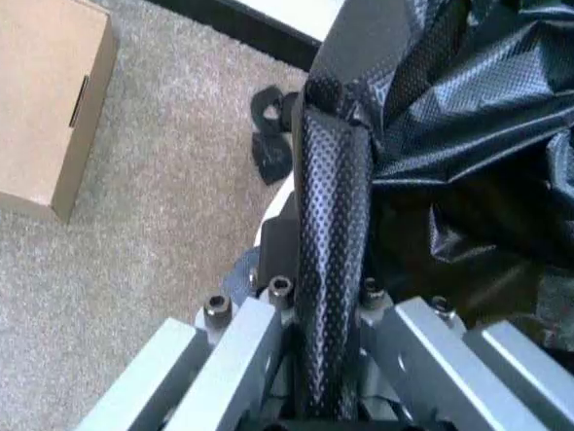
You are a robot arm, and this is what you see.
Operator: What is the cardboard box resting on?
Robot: The cardboard box is resting on the carpeted floor.
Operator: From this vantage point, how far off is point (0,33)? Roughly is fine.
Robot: ~31 cm
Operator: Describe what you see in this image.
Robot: A gripper with pale metal fingers is holding a fold of shiny, textured black material above a greyish-beige carpet, with a brown cardboard box off to the left.
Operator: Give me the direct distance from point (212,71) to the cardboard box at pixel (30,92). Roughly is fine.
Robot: ~22 cm
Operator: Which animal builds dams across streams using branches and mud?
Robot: The beaver
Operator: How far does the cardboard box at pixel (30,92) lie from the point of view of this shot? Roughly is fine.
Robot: ~31 cm
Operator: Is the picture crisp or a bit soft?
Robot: It is a bit soft and grainy, with bright glare on the shiny black material.
